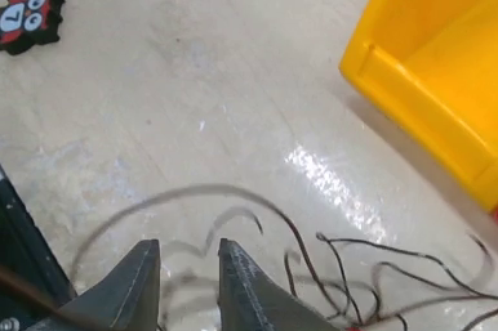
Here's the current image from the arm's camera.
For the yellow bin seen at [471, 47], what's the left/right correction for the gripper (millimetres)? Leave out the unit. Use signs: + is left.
-173

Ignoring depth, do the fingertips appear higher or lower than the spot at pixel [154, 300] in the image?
higher

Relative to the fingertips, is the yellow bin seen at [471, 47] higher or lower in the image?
higher

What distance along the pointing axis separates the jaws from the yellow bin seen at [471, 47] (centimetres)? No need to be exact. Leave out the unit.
18

